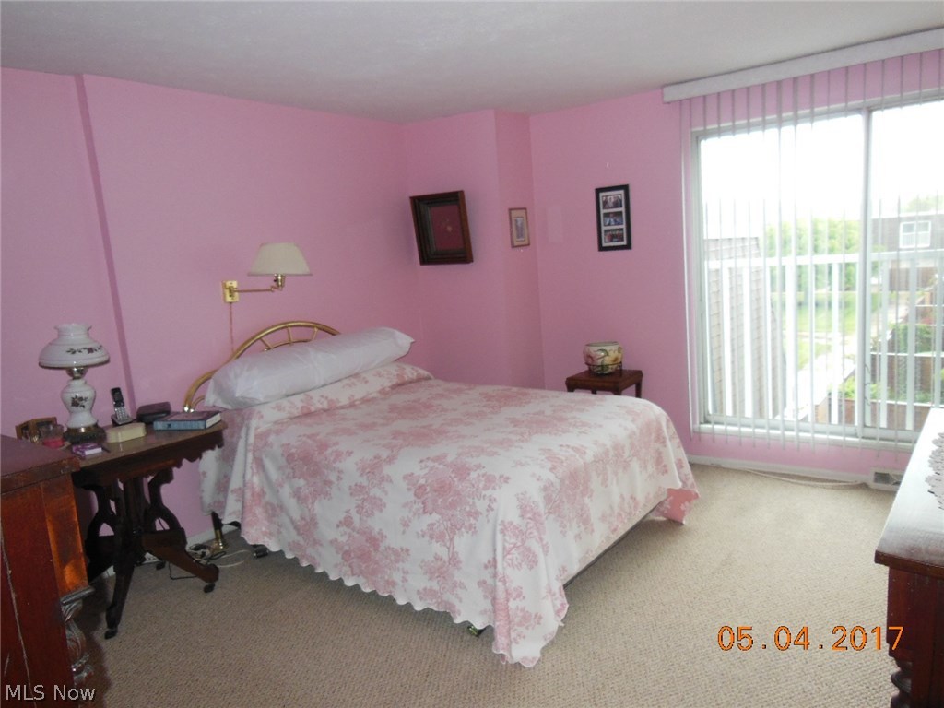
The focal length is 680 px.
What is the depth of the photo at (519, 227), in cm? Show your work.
Edges: (517, 207), (520, 247)
True size ≈ 28.4 cm
Size in pixels = √((520 - 517)² + (247 - 207)²) = 40 px
Distance = focal length × true size / size in pixels = 680 × 28.4 / 40 = 482.8 cm
